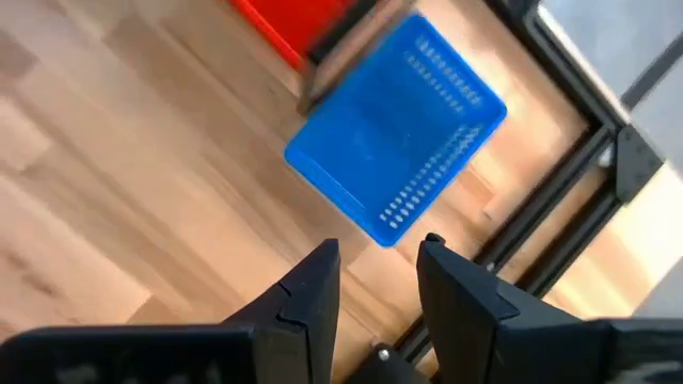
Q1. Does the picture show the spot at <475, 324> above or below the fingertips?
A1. Below.

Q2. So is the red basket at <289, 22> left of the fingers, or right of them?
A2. Left.

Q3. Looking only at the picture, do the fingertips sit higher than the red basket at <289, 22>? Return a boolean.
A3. False.

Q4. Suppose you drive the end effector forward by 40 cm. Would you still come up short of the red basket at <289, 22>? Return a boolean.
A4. False

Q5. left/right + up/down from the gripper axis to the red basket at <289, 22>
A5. Left: 6.4 cm, then up: 9.1 cm.

